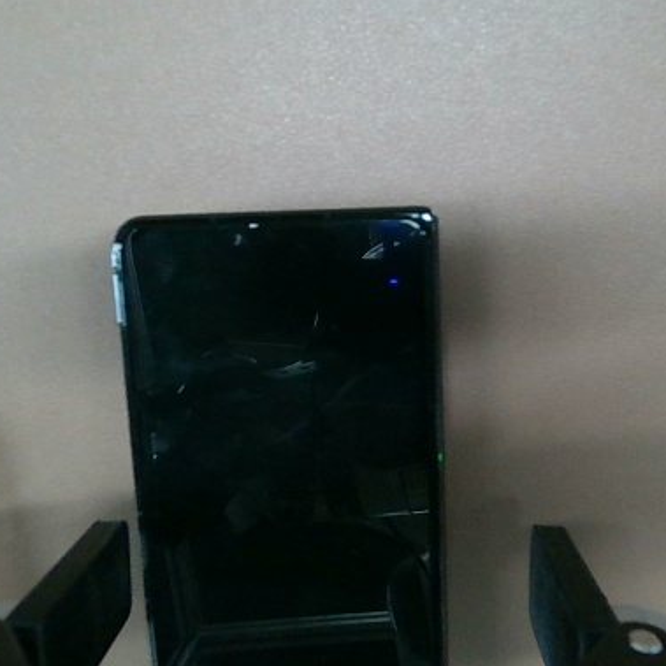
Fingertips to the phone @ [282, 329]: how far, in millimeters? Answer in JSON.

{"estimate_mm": 61}

